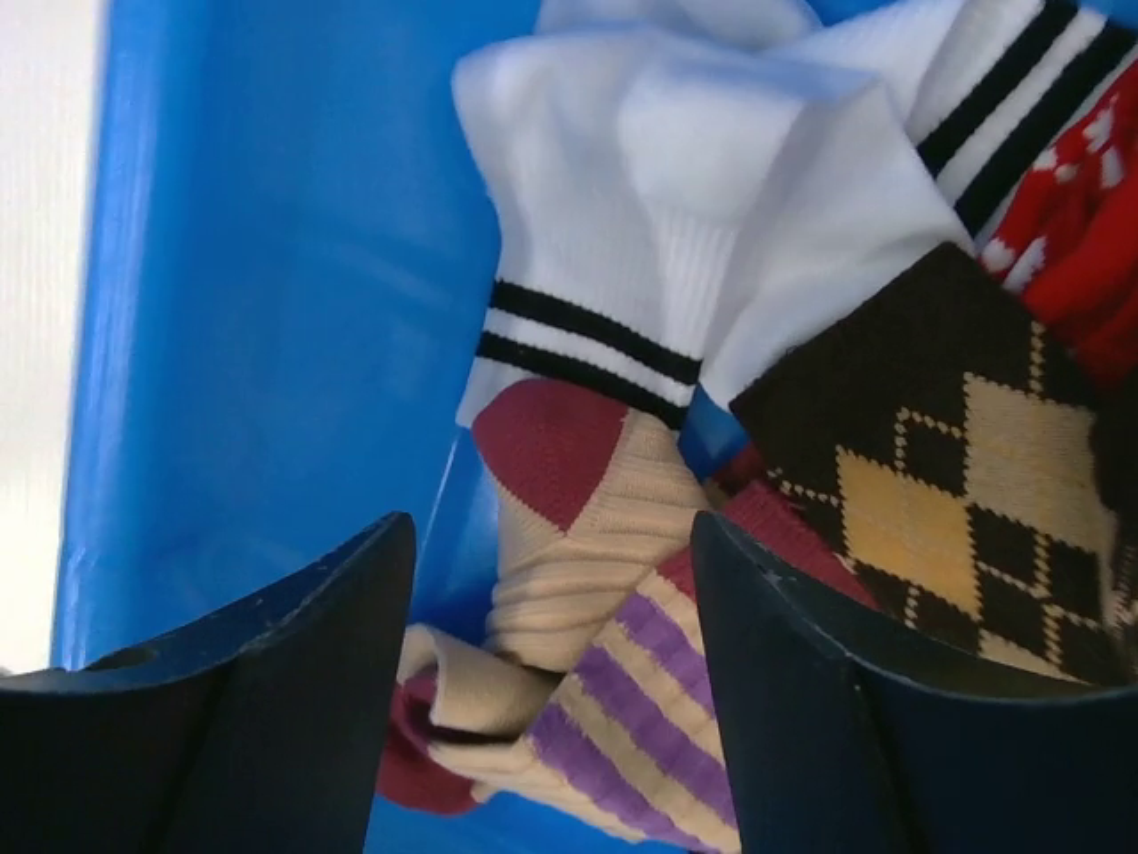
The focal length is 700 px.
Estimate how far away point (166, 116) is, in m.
0.105
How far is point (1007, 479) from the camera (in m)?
0.170
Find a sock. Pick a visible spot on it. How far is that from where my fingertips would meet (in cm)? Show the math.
Where the fingertips would meet: at (551, 527), depth ≈ 14.9 cm
Sock: at (927, 427), depth ≈ 17.8 cm
Forward = object depth - fingertip depth = 17.8 - 14.9 = 2.9 cm
Right of the fingertips ≈ 9.6 cm
Down from the fingertips ≈ -2.1 cm
Straight-line distance = √(forward² + right² + down²) = √(2.9² + 9.6² + (-2.1)²) = 10.2 cm
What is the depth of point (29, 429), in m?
0.291
